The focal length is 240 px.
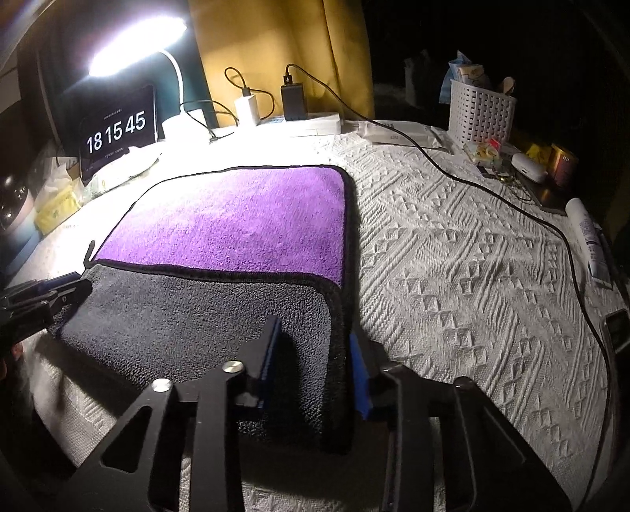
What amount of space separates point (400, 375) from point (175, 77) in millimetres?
598

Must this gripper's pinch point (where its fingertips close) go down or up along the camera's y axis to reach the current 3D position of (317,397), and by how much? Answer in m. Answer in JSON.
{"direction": "down", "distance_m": 0.027}

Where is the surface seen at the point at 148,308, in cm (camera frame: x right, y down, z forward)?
(-12.4, 3.9, 15.0)

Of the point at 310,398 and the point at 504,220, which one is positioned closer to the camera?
the point at 310,398

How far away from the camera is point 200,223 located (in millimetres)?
220

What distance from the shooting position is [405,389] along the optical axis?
0.064 metres

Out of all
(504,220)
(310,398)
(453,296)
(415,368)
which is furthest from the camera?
(504,220)

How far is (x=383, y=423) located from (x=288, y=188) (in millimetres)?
227

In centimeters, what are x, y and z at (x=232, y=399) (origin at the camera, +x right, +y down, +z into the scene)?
(-2.5, 4.4, 6.3)

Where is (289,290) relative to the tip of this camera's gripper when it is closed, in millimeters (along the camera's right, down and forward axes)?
(-15, -16, 15)

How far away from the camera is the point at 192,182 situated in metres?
0.293

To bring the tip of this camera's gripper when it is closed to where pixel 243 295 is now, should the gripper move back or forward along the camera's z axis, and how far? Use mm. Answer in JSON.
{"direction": "forward", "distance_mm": 20}

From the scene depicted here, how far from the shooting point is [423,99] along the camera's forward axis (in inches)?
14.28

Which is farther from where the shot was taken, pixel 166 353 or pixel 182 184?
pixel 182 184

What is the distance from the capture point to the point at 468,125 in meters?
0.284

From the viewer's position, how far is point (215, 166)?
32.5 centimetres

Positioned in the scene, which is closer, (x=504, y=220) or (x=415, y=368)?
(x=415, y=368)

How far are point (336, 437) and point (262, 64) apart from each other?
0.513 meters

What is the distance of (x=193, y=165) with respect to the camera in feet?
1.116

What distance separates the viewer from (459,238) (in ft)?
0.598

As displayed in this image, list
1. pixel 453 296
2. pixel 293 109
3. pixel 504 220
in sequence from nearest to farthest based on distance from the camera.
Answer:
1. pixel 453 296
2. pixel 504 220
3. pixel 293 109

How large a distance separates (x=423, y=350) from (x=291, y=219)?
0.148 m

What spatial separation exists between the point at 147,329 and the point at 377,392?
0.491 ft

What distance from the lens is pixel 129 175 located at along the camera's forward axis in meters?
0.331

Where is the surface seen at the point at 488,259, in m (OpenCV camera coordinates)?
(0.144, 0.002, 0.161)

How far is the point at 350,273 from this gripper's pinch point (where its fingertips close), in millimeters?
52

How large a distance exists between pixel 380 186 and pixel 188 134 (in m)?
0.384
